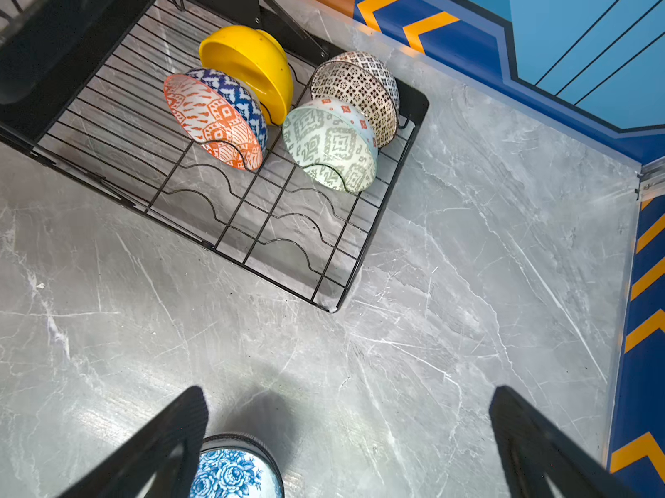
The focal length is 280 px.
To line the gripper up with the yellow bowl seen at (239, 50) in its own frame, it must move 12.2 centimeters up.
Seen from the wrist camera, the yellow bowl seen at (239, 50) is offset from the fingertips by 11.1 centimeters to the left.
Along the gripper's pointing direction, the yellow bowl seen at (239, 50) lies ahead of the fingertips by 27.7 centimeters.
